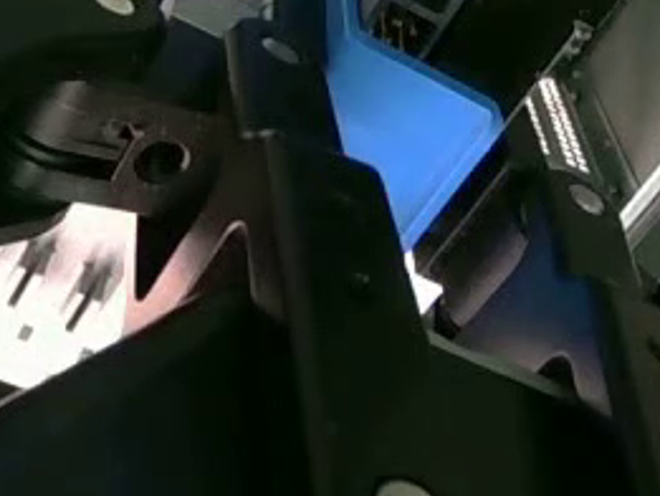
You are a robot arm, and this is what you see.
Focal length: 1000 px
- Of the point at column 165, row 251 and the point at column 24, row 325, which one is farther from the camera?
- The point at column 24, row 325.
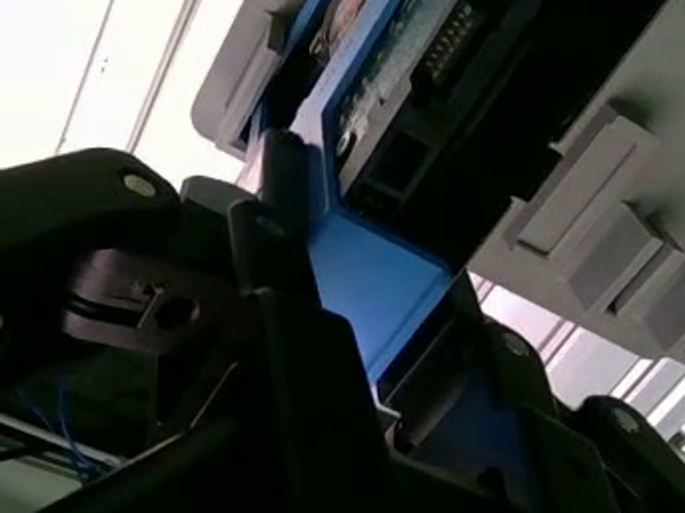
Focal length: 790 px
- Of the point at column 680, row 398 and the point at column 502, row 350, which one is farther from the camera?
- The point at column 680, row 398.
